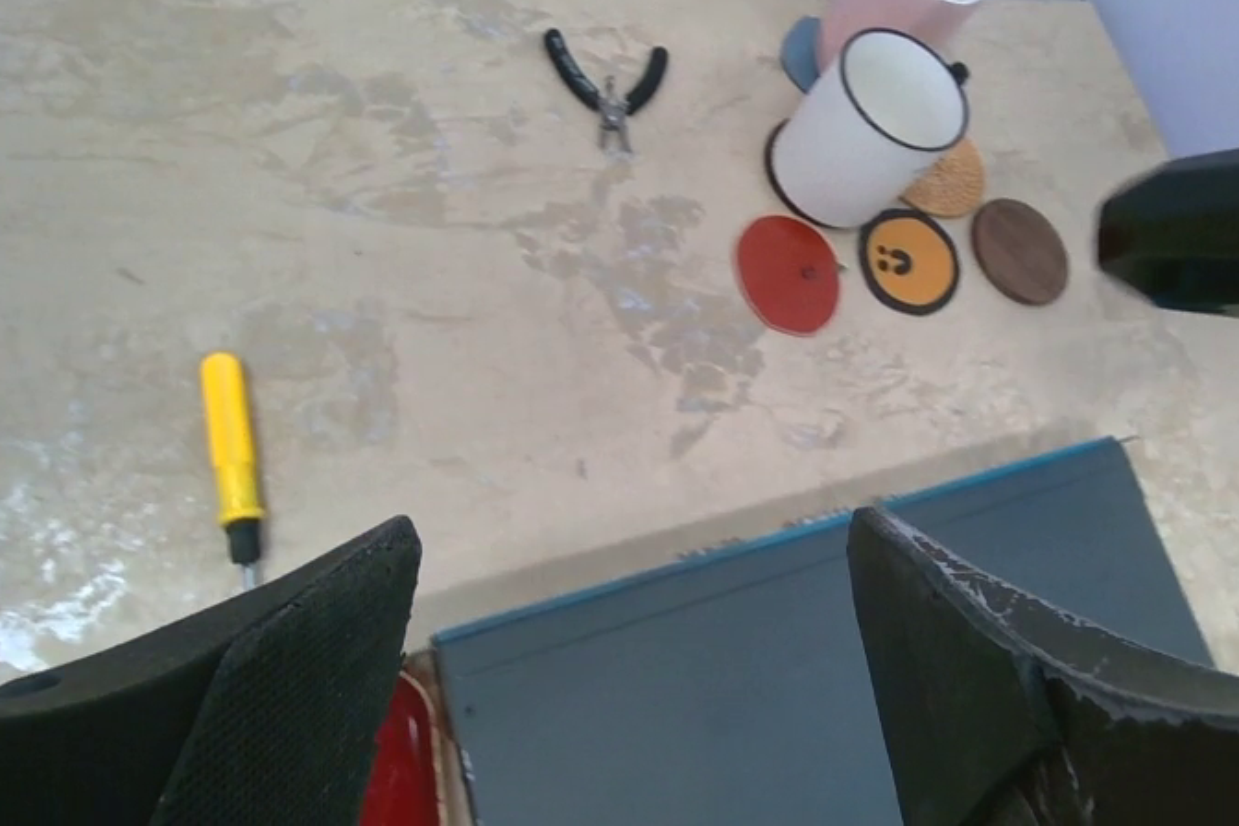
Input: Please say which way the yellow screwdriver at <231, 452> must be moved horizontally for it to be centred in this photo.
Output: right
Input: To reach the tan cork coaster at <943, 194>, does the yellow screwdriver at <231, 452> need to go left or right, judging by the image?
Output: right
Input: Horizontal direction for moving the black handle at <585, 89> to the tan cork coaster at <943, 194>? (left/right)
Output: right
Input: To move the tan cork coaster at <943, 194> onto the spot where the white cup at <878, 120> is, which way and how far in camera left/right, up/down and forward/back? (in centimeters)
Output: left: 7.6, then up: 1.7, then back: 11.2
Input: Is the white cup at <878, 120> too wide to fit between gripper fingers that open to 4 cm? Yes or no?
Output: yes
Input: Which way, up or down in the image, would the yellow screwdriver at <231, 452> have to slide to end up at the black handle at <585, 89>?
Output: up
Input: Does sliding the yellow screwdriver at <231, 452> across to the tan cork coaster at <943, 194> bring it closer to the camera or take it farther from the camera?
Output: farther
